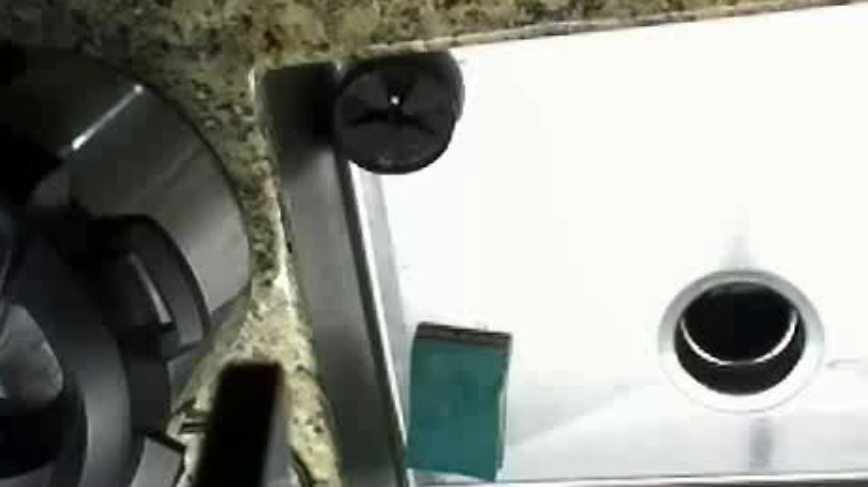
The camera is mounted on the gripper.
### What is the length of the green sponge at (456, 358) at its widest or tallest, whichever is longer (inches)? A rough figure will do.
4

### Planning a pinch grasp: is the green sponge at (456, 358) narrower than the 1 inch finger gap?
Nope.

